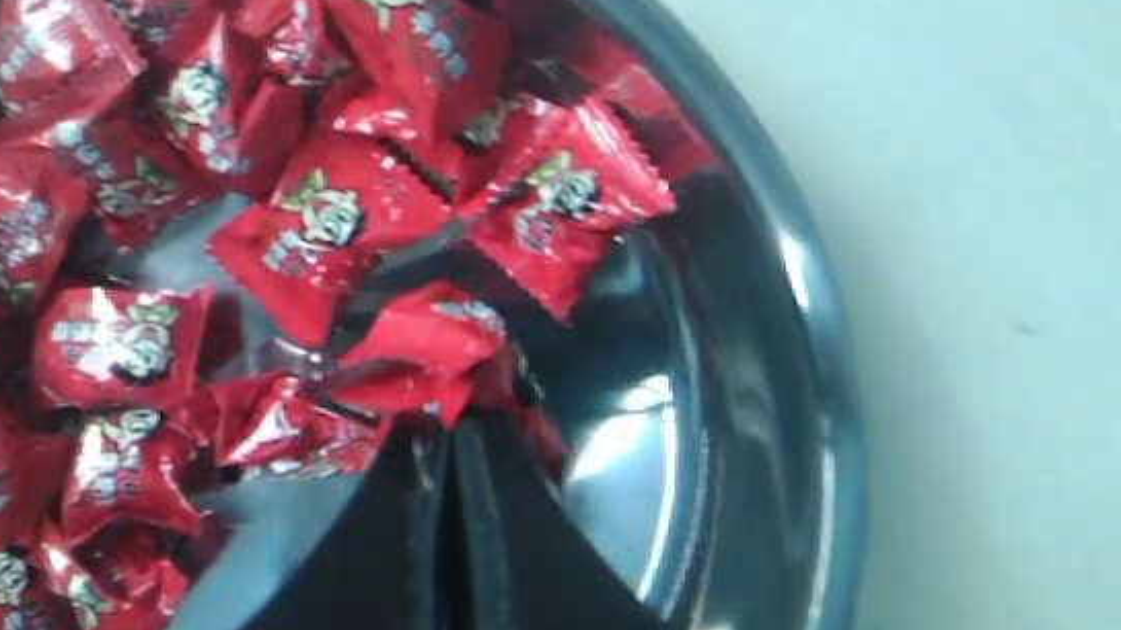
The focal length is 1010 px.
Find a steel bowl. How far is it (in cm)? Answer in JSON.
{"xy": [698, 379], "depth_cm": 20.5}
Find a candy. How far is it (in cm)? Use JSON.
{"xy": [346, 204], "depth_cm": 19.7}
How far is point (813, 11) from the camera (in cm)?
20.3
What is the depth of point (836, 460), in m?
0.168
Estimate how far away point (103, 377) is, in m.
0.197
